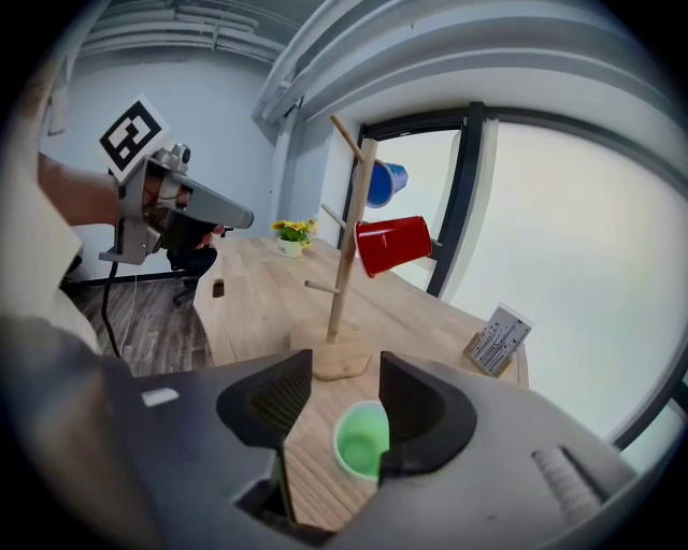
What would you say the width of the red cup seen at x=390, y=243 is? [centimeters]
5.2 cm
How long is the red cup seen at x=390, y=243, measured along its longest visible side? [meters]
0.077 m
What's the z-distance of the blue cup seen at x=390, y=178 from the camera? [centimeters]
19.6 cm
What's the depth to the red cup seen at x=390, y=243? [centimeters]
16.9 cm
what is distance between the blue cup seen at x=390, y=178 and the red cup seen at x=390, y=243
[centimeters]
9.9 cm
